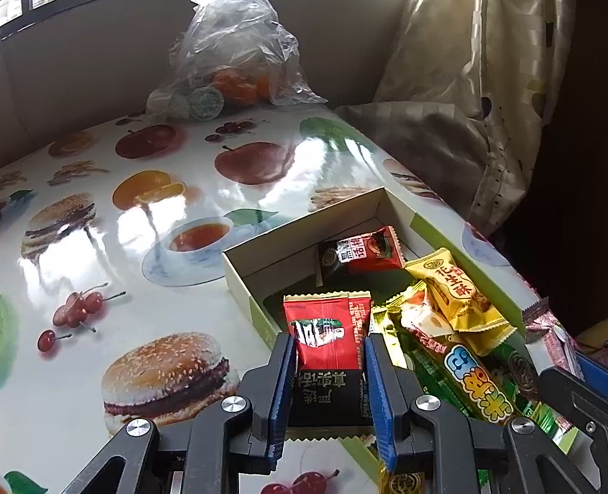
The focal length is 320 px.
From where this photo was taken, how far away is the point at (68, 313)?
About 19.2 cm
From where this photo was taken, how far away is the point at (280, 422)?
About 7.7 cm
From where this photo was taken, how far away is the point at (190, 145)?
About 35.0 cm
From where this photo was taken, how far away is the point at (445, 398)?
About 16.0 cm
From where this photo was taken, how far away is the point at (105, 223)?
About 25.5 cm
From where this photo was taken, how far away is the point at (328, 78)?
About 58.4 cm
